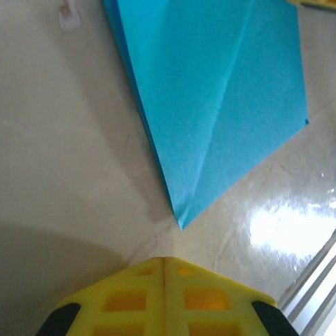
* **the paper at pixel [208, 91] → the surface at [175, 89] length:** 15 millimetres.
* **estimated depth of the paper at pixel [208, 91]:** 97 millimetres.
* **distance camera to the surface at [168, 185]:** 92 millimetres.
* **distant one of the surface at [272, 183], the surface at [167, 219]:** The surface at [272, 183].
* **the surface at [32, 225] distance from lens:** 68 millimetres.
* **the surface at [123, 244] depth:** 86 millimetres.
